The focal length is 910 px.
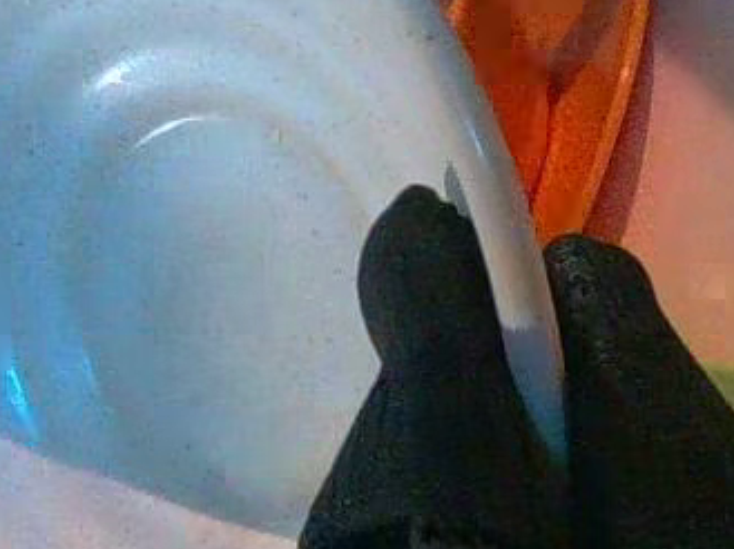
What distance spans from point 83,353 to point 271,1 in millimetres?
76

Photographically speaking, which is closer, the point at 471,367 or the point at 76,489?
the point at 471,367

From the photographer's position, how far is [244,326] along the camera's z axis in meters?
0.138

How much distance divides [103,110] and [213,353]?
0.133ft

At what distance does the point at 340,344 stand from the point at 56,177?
0.055m

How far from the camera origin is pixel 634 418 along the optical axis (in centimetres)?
6.7

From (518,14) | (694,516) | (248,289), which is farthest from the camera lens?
(518,14)

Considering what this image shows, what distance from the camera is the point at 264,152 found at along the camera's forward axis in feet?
0.415

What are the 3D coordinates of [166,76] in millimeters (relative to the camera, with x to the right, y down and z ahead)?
(-29, -28, 131)

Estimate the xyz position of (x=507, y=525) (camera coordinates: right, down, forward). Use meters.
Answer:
(0.009, 0.017, 0.060)

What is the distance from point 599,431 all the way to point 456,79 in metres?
0.029

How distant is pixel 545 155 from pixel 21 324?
189mm

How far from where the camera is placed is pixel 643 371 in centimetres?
7.0

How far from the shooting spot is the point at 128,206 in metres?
0.144

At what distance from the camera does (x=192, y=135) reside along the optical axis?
13.3cm

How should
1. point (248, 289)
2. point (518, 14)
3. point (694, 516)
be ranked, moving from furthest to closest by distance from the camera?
point (518, 14) → point (248, 289) → point (694, 516)

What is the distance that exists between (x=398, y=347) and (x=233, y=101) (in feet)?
0.215

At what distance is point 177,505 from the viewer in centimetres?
15.6

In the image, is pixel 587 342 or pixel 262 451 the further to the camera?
pixel 262 451

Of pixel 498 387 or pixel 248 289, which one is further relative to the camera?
pixel 248 289

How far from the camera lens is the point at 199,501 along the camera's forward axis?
0.154 meters

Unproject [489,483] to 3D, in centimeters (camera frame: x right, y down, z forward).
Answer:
(0.8, 1.4, 6.2)

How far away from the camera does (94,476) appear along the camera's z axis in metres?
0.161
